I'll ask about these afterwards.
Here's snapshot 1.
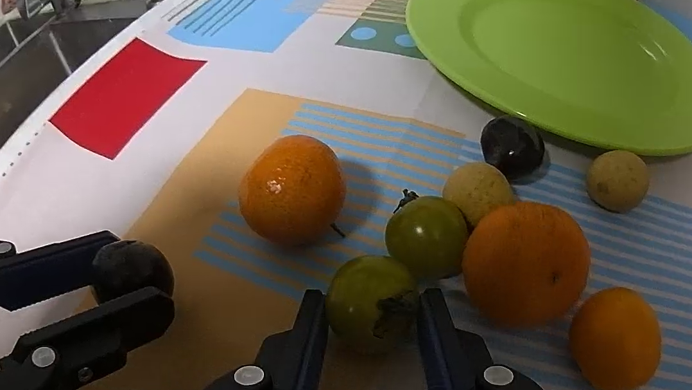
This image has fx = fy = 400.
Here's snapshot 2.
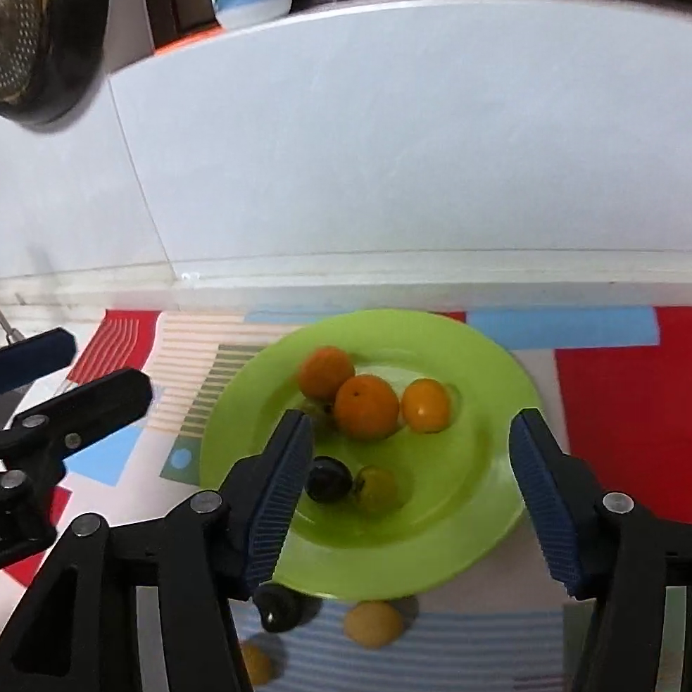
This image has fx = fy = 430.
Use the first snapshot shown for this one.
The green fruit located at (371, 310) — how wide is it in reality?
26 mm
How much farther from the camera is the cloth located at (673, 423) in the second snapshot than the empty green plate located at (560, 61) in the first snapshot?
37 mm
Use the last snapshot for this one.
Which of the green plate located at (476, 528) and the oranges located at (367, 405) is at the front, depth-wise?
The green plate
